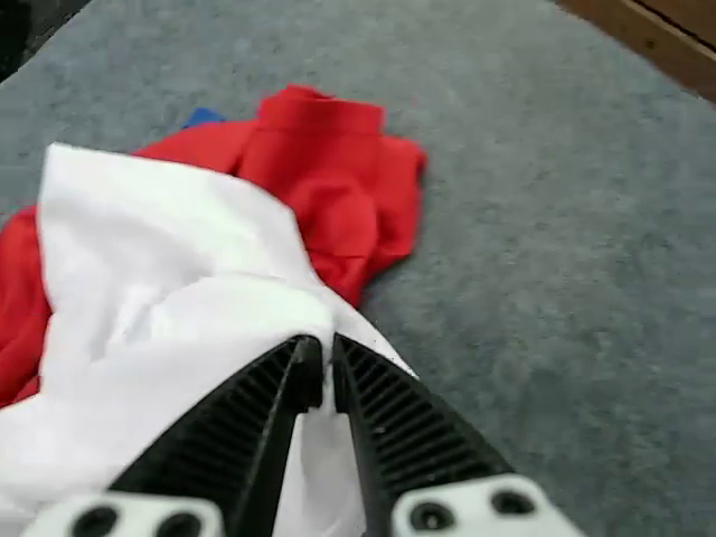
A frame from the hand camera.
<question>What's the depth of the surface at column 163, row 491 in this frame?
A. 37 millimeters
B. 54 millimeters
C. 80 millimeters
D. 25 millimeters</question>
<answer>C.</answer>
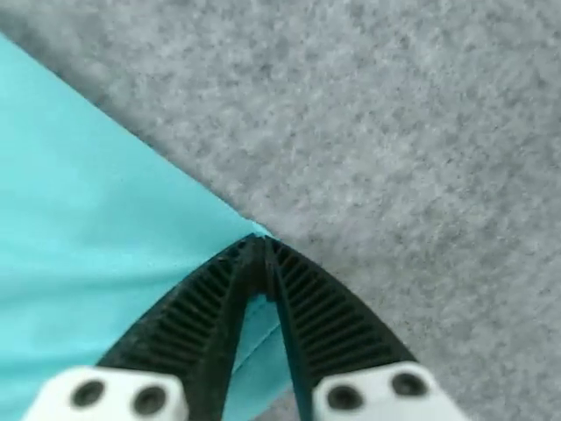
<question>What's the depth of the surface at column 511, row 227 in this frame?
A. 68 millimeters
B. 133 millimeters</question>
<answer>B.</answer>
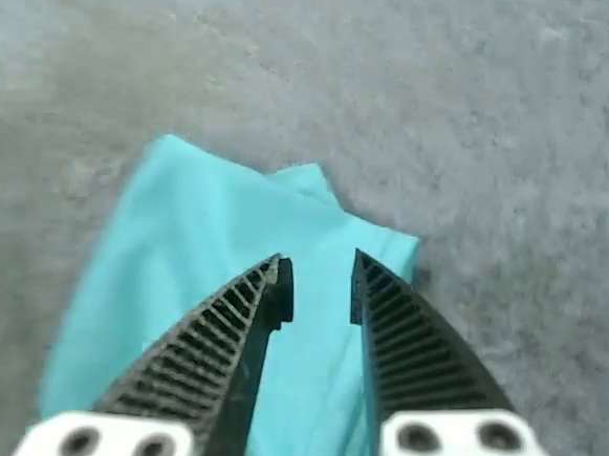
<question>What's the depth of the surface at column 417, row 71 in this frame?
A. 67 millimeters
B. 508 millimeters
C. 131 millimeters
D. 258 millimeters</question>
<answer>D.</answer>
